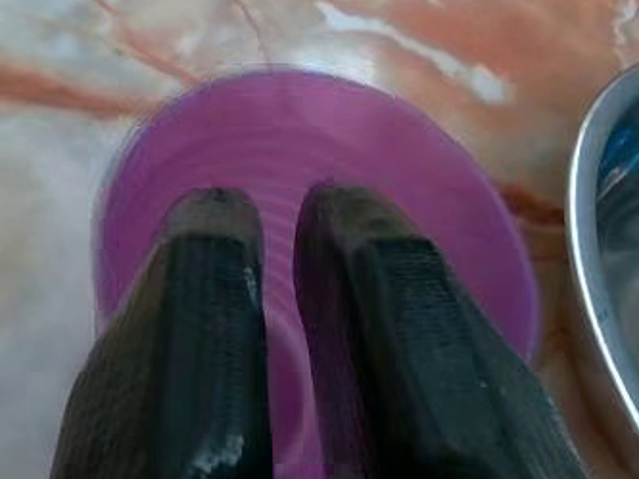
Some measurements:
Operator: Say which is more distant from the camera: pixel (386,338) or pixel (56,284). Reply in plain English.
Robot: Pixel (56,284).
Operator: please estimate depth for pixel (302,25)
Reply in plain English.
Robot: Depth: 24.7 cm.
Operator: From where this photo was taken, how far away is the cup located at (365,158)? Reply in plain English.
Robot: It's 18.4 cm away.
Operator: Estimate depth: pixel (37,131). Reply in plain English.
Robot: It's 19.6 cm away.
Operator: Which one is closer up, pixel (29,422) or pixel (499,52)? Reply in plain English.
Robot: Pixel (29,422) is the nearer one.
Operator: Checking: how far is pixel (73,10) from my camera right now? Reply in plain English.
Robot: Looks like 21.7 cm.
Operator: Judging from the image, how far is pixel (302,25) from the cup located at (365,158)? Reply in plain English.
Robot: Estimated: 8.2 cm.
